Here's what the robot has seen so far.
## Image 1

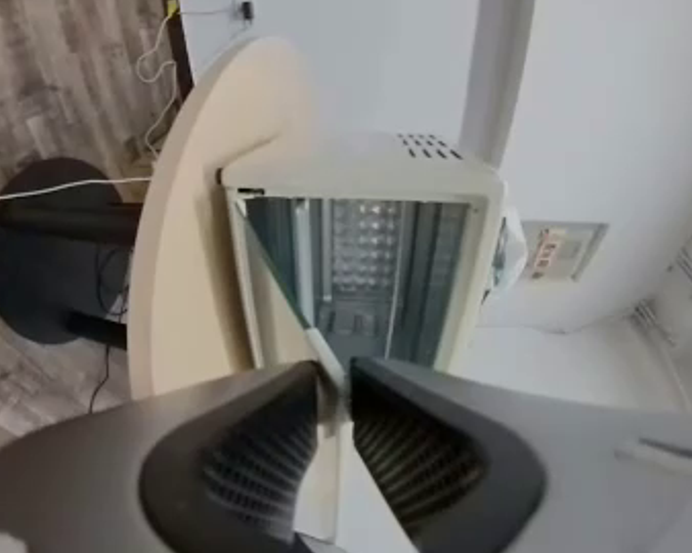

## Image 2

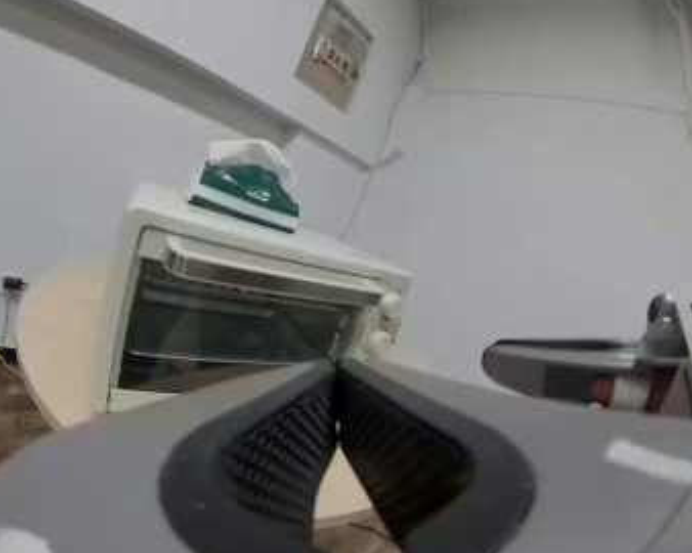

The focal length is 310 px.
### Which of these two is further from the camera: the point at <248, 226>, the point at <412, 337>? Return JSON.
{"estimate": "point at <412, 337>"}

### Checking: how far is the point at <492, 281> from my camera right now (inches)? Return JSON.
{"estimate_in": 61.0}

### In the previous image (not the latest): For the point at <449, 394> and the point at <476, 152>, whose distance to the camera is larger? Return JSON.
{"estimate": "point at <476, 152>"}

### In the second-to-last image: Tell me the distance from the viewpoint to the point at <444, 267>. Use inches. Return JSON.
{"estimate_in": 12.8}

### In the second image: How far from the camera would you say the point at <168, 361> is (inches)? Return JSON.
{"estimate_in": 14.2}

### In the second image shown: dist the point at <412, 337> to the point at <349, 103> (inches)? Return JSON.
{"estimate_in": 55.7}

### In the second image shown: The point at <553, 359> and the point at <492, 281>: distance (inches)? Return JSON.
{"estimate_in": 59.8}

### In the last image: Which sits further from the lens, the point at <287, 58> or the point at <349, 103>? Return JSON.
{"estimate": "point at <349, 103>"}

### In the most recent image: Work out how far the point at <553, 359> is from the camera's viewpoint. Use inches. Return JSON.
{"estimate_in": 6.6}

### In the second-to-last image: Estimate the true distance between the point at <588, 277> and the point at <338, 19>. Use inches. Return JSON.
{"estimate_in": 77.8}

